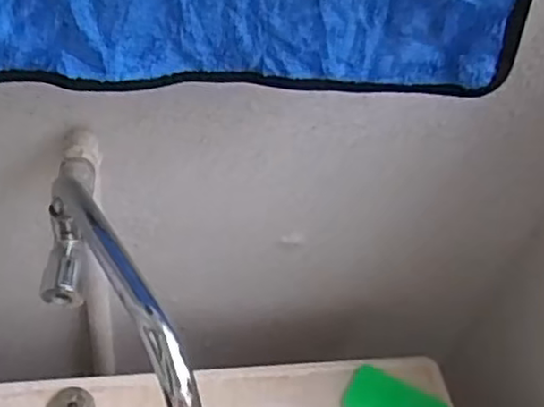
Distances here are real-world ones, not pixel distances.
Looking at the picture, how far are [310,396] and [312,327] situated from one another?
0.580ft

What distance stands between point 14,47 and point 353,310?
616 millimetres

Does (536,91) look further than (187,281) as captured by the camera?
No

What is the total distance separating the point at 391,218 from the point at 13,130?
1.353ft

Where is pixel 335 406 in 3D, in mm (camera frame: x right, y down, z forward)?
(66, 218, 759)

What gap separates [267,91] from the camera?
23.40 inches

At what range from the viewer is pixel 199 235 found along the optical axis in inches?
29.74

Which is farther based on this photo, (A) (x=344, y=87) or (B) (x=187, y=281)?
(B) (x=187, y=281)

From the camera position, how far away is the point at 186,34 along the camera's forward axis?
426mm

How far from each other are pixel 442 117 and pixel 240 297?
1.161ft

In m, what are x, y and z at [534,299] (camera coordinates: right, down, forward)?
(0.278, 0.103, 0.793)

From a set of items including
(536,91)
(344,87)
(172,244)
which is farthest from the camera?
(172,244)

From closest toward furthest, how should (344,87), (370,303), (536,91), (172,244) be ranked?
(344,87) < (536,91) < (172,244) < (370,303)

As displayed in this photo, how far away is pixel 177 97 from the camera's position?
0.583 meters

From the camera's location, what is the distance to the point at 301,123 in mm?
632

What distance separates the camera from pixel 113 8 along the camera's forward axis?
1.318ft

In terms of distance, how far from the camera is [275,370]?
77.8 centimetres

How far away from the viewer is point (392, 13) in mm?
436

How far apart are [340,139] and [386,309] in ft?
1.078

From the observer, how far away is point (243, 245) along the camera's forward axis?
778mm

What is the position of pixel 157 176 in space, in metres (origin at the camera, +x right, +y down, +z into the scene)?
(-0.113, -0.026, 0.666)

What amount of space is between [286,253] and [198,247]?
100 mm
